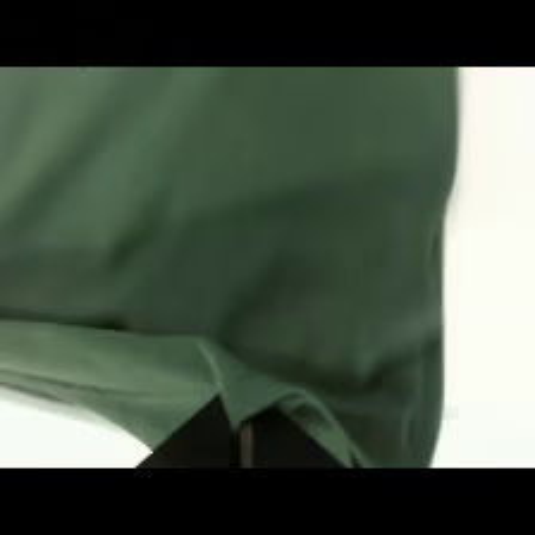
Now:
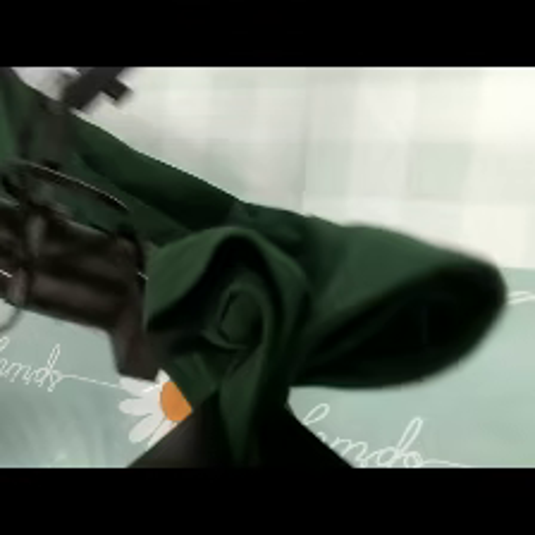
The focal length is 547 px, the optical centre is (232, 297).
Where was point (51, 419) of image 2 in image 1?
out of view
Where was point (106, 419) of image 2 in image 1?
out of view
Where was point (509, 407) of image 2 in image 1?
out of view
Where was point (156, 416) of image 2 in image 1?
out of view
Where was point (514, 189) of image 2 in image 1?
out of view
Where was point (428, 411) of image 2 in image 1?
out of view
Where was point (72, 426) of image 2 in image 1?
out of view
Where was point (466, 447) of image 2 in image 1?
out of view
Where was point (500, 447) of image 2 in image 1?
out of view
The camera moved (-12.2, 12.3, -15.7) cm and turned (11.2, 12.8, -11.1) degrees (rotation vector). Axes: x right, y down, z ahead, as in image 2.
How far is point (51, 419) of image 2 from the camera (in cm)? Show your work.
Match in image 1: out of view, so can't triangulate
Estimated depth ≈ 52.0 cm
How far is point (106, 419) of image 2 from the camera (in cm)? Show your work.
Match in image 1: out of view, so can't triangulate
Estimated depth ≈ 49.5 cm
